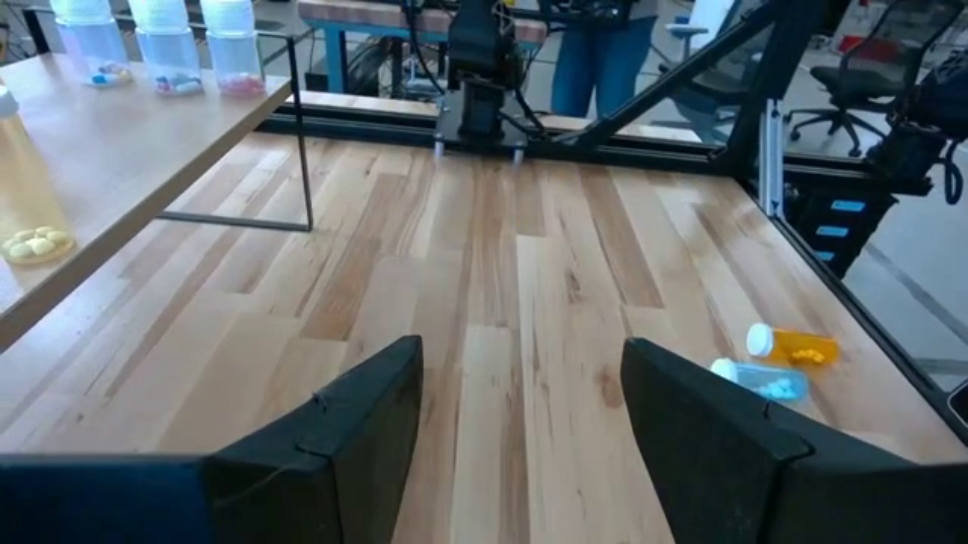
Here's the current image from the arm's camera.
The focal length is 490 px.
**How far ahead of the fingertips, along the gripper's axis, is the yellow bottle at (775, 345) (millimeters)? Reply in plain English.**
The approach depth from the fingertips to the yellow bottle at (775, 345) is about 245 millimeters.

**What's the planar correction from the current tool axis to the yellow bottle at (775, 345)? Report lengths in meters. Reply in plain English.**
The alignment correction needed for the yellow bottle at (775, 345) in the gripper frame is 0.215 meters to the right and 0.126 meters down.

